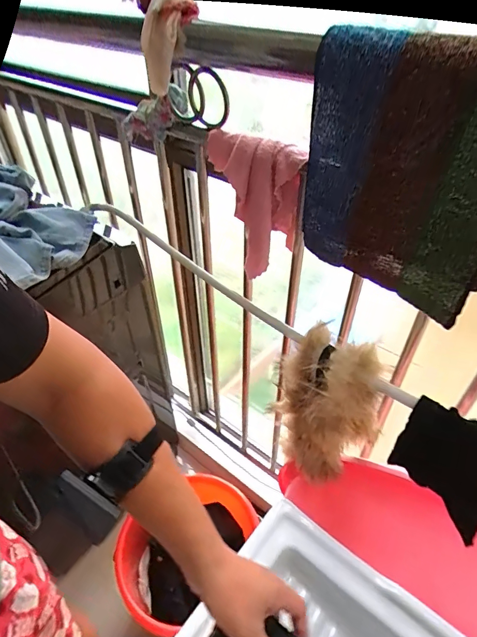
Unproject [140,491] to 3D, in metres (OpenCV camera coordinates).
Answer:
(-0.098, 0.174, 0.398)

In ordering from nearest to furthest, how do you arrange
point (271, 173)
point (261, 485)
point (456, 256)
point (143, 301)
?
point (456, 256) → point (271, 173) → point (143, 301) → point (261, 485)

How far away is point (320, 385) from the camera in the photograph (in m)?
0.543

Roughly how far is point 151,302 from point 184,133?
0.492m

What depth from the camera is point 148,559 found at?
1054mm

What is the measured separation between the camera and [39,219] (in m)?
0.776

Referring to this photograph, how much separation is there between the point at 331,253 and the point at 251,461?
87.0 cm

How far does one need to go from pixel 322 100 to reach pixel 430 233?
0.212 metres

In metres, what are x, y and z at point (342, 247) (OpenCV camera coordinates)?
(0.157, -0.107, 0.597)

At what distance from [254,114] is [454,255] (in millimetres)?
450

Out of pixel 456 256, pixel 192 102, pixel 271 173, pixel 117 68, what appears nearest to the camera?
pixel 456 256

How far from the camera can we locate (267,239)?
0.667m

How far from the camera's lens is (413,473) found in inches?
20.94

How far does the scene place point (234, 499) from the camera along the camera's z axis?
105.3 centimetres

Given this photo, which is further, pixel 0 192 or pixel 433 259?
pixel 0 192

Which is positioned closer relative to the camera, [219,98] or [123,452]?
[123,452]

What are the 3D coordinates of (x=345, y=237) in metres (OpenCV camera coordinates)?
(0.157, -0.119, 0.583)

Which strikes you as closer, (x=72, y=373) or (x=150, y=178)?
(x=72, y=373)

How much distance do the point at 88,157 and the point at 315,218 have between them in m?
0.649

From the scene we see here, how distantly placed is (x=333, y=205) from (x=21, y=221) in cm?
60.7

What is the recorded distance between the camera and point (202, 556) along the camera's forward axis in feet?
1.269

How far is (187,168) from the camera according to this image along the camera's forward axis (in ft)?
2.760

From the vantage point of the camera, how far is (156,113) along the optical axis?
707 mm
